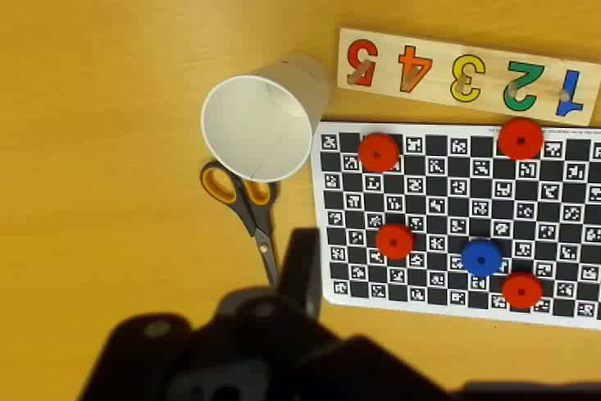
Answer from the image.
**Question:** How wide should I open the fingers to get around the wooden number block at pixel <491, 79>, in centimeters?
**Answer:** Probably around 5.3 cm.

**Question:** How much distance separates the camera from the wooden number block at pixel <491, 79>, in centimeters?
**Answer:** 49.5 cm.

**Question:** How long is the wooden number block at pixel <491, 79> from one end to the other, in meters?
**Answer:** Around 0.216 m long.

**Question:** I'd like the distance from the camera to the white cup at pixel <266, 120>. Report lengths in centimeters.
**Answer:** The depth is 52.5 cm.

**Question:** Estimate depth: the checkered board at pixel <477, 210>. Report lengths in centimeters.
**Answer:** 55.3 cm.

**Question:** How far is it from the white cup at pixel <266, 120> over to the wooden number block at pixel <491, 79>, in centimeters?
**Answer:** Roughly 19.5 cm in a straight line.

